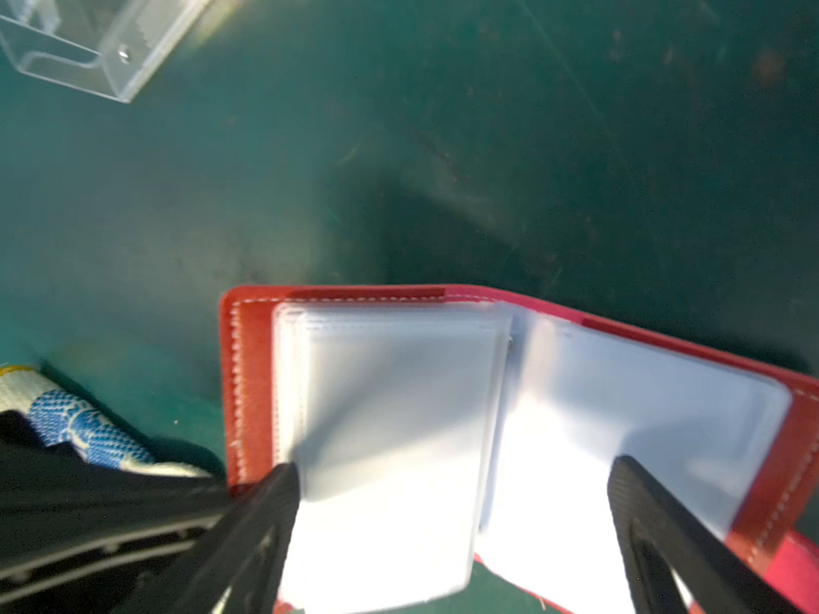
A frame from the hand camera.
the pale grey-blue plastic sleeves @ 399,414 along-axis offset from the gripper tips: 5 mm
end effector lateral offset to the pale grey-blue plastic sleeves @ 399,414: left 15 mm
Wrist camera up/down from the gripper's centerline toward the pale grey-blue plastic sleeves @ 399,414: up
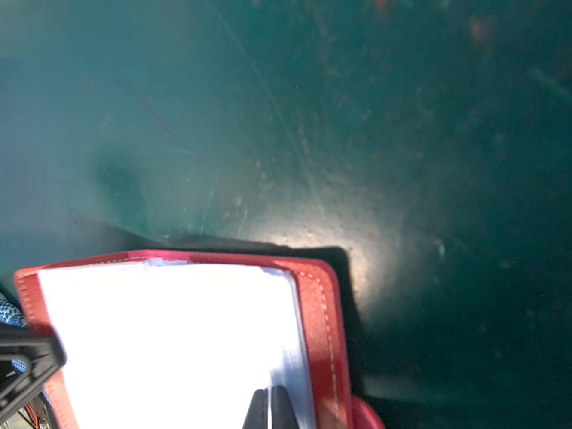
the pale sleeve @ 163,349 along-axis offset from the gripper tips: 26 mm
end effector lateral offset to the pale sleeve @ 163,349: left 46 mm
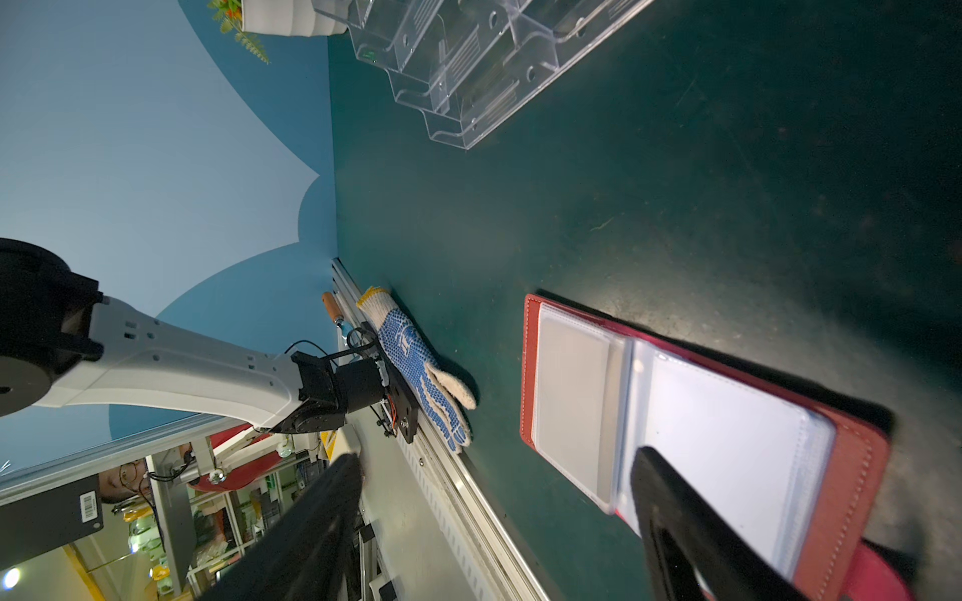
the card holder @ 702,416 along-axis offset from the gripper tips: 42 mm
end effector lateral offset to the card holder @ 702,416: right 87 mm
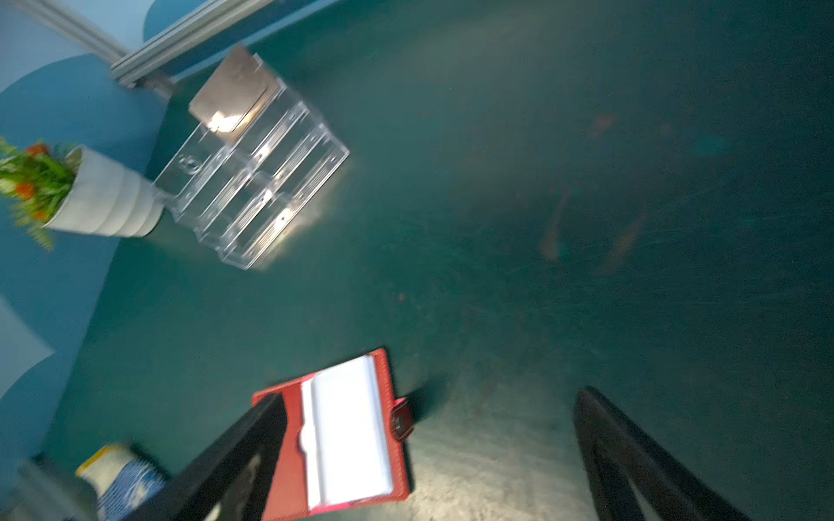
the wallet @ 343,432 along-axis offset from the gripper tips: 100 mm
end effector lateral offset to the wallet @ 343,432: left 69 mm
